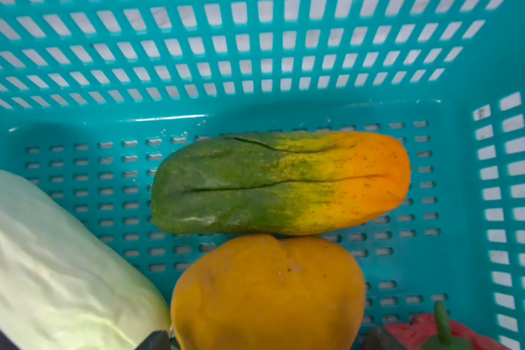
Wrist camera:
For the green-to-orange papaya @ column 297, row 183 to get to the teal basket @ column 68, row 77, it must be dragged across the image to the left.
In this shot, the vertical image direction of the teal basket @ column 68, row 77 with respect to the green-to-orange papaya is up.
